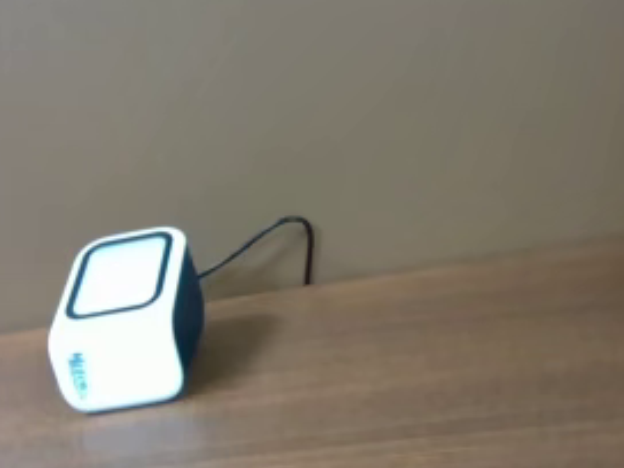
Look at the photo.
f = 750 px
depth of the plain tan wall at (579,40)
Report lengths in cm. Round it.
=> 54
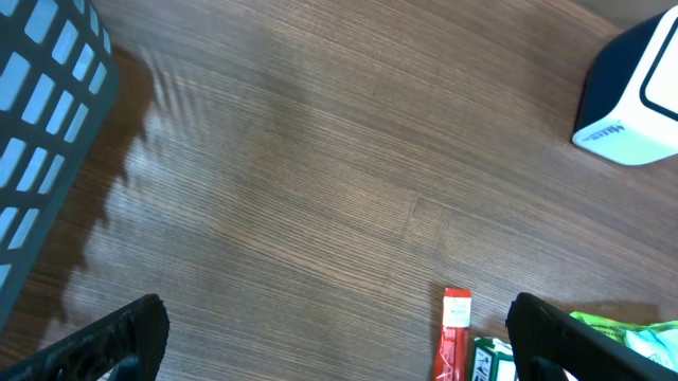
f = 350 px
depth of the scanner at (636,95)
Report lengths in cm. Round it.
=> 30
